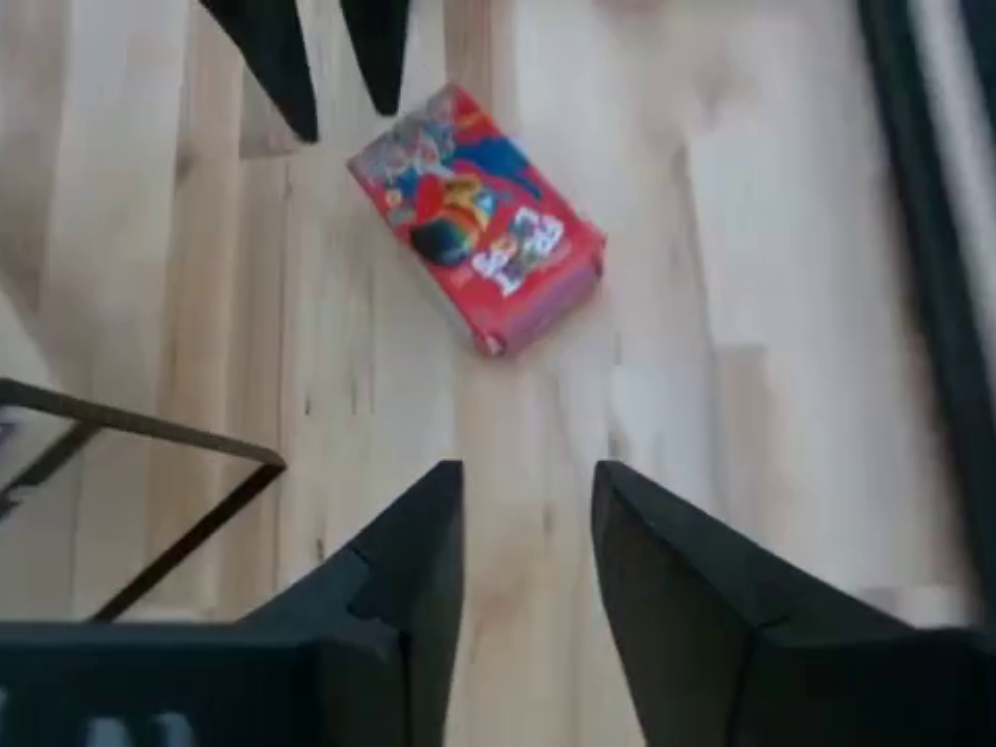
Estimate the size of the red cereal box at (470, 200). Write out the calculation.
Actual span ≈ 12.9 cm
Edges: (406, 116), (560, 317)
Apparent span = sqrt((560 - 406)^2 + (317 - 116)^2) = 253 px
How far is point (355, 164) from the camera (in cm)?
34.4
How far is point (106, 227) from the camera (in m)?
0.420
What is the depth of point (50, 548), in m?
0.372
